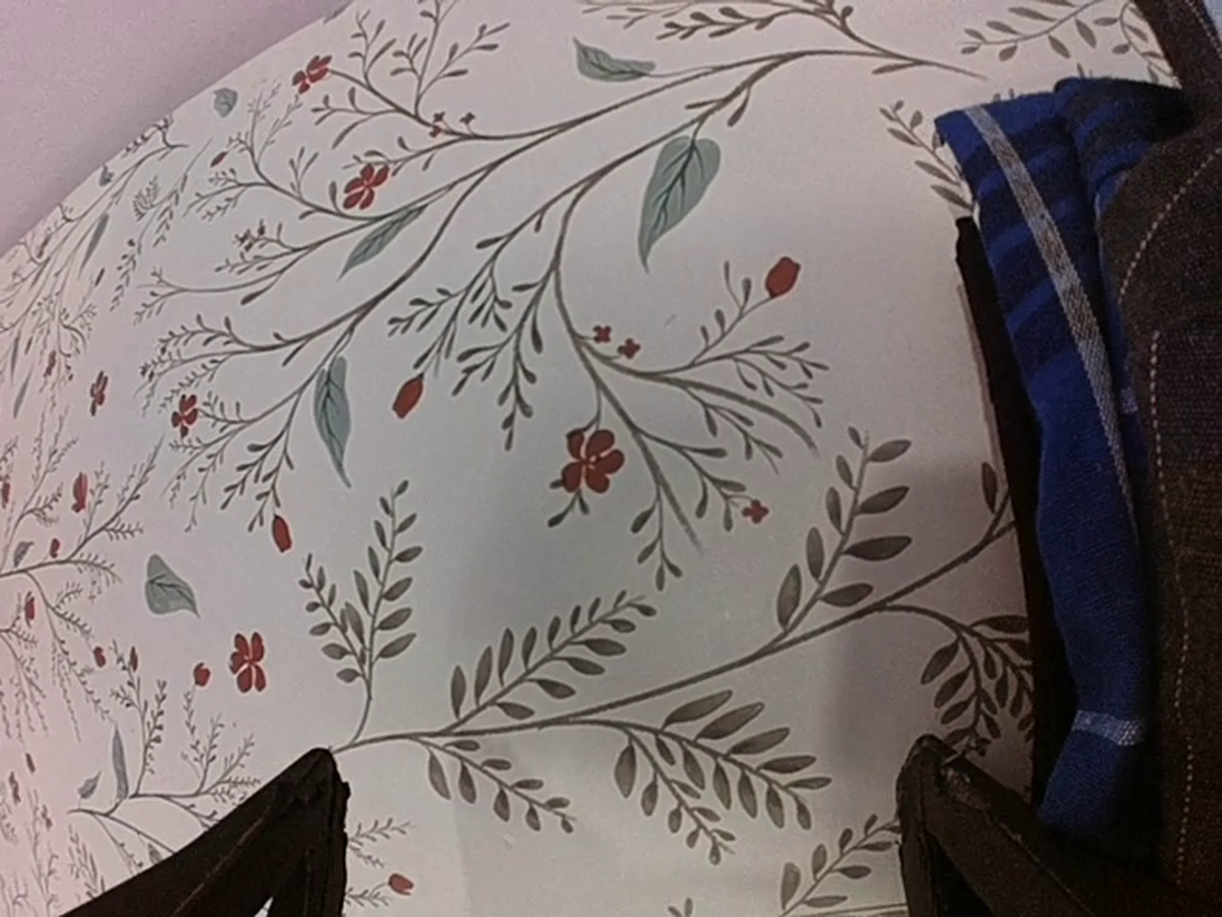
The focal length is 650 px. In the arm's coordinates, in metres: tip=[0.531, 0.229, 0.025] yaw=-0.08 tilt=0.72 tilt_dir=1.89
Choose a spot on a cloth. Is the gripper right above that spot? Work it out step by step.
Cloth: at (1016, 148)
Spot straight below the gripper: (654, 760)
Gap right in the image ≈ 0.070 m
Gap up in the image ≈ 0.091 m
Image right, in the arm's axes = (cos(yaw), sin(yaw)) = (cos(-0.08), sin(-0.08)) = (0.997, -0.080)
Image up, in the arm's axes = (-sin(yaw), cos(yaw)) = (0.080, 0.997)
Move = gap right * image right + gap up * image up = 0.070 * (0.997, -0.080) + 0.091 * (0.080, 0.997) = (0.077, 0.085) m
New position = tip + move = (0.531, 0.229) + (0.077, 0.085) = (0.608, 0.314) m
Distance to move = sqrt(0.077^2 + 0.085^2) = 0.115 m
Lined up (within 0.02 m)? 0.115 >= 0.02, so no
